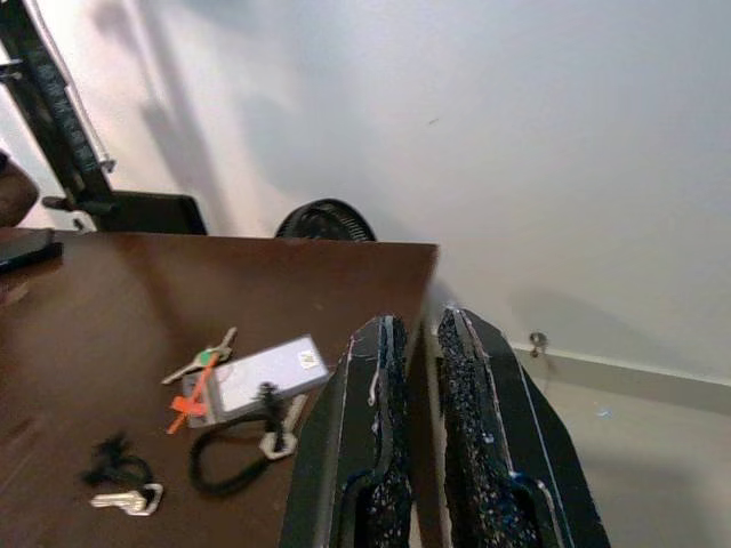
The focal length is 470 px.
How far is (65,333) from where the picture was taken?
0.437 meters

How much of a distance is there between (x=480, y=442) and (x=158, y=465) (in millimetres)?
293

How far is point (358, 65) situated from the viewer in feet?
2.857

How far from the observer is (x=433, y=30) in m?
0.796

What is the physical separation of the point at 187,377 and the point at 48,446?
10.1 cm

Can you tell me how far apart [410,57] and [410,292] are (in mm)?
575

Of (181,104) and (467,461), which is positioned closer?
(467,461)

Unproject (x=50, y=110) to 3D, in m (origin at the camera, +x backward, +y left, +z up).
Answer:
(-0.889, 0.613, 0.310)

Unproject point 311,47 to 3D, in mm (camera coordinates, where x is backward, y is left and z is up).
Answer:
(-884, 112, 427)

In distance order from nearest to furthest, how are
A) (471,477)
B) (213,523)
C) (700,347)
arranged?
(471,477) → (213,523) → (700,347)

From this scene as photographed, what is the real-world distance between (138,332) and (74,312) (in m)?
0.099

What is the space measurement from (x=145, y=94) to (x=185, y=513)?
106.9 centimetres

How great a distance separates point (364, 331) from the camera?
0.096m

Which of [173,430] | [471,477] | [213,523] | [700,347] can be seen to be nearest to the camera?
[471,477]

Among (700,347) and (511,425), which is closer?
(511,425)

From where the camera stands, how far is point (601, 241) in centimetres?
86.7

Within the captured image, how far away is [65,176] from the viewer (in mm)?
945

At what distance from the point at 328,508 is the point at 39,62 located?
1.100 metres

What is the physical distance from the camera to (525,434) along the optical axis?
69mm

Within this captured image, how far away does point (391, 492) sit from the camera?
2.58 inches

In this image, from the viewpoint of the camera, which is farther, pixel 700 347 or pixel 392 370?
pixel 700 347

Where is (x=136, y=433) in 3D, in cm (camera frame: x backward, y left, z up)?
(-32.4, 16.4, -11.3)

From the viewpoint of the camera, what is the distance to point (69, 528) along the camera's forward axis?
0.893 feet
